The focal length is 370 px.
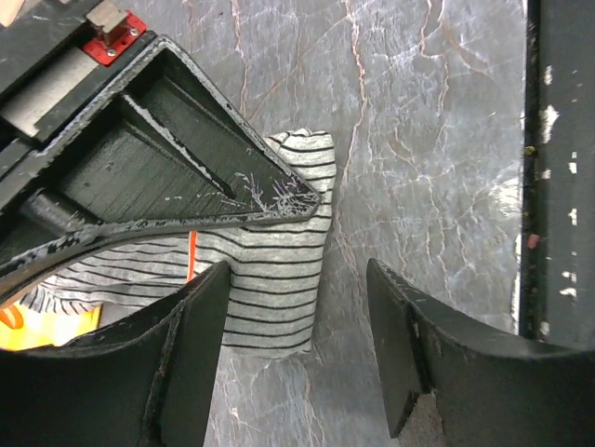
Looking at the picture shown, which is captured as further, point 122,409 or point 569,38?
point 569,38

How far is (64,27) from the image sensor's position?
98 mm

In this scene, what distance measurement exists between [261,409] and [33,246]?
127mm

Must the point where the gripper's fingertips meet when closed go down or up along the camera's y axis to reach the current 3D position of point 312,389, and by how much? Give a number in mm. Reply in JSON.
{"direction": "down", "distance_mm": 56}

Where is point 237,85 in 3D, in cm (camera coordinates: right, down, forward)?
(-3.7, -8.0, 20.8)

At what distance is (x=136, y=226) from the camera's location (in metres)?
0.111

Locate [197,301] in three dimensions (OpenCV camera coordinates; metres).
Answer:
(-0.030, 0.022, 0.103)

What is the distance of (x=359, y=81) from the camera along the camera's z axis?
0.169 metres

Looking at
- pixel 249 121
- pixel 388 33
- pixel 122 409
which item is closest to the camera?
pixel 122 409

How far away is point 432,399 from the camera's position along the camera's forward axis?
0.076m

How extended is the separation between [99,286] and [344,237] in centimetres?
14.9

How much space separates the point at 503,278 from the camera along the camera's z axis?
0.432ft

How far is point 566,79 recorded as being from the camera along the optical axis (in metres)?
0.127

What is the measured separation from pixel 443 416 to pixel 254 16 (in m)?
0.215

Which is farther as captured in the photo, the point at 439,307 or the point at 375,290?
the point at 375,290

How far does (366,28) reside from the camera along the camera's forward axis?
17.0cm

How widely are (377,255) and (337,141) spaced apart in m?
0.057

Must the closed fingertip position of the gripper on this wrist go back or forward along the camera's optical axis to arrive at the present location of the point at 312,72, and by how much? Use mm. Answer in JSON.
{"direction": "forward", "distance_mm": 33}

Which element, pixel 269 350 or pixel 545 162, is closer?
pixel 545 162

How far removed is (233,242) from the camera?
149 mm

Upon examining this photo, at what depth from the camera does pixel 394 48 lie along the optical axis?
162mm

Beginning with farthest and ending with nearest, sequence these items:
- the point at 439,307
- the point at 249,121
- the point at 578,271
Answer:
the point at 249,121 > the point at 578,271 > the point at 439,307

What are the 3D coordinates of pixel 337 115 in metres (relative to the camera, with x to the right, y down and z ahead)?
(0.016, -0.052, 0.173)

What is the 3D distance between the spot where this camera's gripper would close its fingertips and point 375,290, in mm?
33

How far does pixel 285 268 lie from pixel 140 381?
0.280ft

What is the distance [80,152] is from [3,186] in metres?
0.023

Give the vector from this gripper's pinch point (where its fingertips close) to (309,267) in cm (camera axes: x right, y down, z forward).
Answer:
(0.4, -0.1, 0.5)
